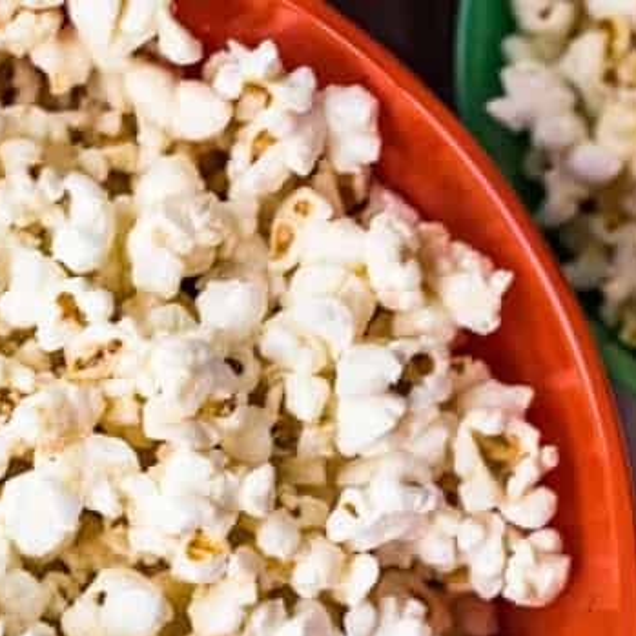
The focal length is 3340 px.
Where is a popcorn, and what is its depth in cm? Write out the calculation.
Location: (39, 512)
Edge pixels: (31, 471), (48, 554)
Size in pixels = sqrt((48 - 31)**2 + (554 - 471)**2) = 85 px
Real size ~ 1.7 cm
Depth = focal length * real size / size in pixels = 3340 * 1.7 / 85 = 66.8 cm
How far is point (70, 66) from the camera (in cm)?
70.1
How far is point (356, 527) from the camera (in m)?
0.679
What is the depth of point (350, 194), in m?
0.714
